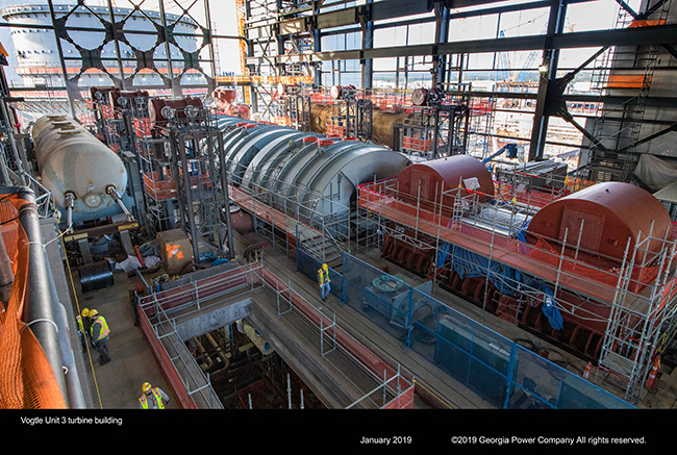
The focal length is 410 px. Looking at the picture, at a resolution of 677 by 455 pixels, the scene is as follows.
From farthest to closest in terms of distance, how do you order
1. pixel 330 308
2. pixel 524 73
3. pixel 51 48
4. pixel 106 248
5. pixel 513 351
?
pixel 524 73, pixel 51 48, pixel 106 248, pixel 330 308, pixel 513 351

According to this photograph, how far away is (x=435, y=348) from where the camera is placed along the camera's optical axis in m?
10.8

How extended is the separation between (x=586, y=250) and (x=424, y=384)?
551cm

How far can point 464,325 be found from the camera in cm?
1009

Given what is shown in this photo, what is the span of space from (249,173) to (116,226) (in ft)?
21.9

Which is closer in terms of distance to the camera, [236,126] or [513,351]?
[513,351]

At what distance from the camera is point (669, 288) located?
9.27m

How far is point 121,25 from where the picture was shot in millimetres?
33031

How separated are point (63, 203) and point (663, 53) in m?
25.1

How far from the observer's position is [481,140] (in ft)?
146

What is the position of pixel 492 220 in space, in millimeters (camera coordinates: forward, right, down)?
(13945, 5270, -250)

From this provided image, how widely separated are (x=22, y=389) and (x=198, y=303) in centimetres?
1151

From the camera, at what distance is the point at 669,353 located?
435 inches

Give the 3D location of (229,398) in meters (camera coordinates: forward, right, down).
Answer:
(13.45, -3.60, 5.65)

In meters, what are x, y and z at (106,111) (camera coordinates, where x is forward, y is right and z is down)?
(24.14, -13.76, -6.87)

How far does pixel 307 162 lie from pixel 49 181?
9497 millimetres

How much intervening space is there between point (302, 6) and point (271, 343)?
35.9 meters

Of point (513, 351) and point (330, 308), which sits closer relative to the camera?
point (513, 351)

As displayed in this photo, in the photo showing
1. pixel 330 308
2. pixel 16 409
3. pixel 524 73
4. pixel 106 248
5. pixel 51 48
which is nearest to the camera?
pixel 16 409

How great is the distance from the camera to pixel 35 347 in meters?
1.75

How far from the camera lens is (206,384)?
9594 mm

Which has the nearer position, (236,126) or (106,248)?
(106,248)

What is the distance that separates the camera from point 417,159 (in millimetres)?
25766
